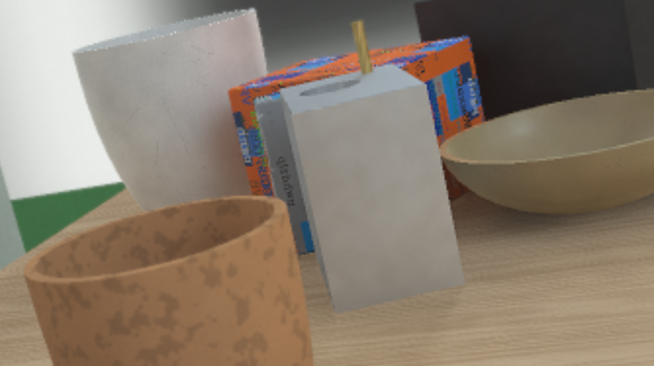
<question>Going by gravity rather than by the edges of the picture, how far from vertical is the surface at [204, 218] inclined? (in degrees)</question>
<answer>Approx. 1°</answer>
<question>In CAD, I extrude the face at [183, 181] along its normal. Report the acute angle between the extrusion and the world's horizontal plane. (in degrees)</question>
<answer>Approx. 18°</answer>
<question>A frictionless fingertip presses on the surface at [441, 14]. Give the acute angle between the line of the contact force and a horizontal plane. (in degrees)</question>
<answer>Approx. 0°</answer>
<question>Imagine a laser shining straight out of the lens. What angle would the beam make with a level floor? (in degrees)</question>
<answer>Approx. 12°</answer>
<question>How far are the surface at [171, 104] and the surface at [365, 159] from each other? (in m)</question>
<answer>Approx. 0.178 m</answer>
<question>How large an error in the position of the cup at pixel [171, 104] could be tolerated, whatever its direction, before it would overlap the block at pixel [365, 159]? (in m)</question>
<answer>Approx. 0.101 m</answer>
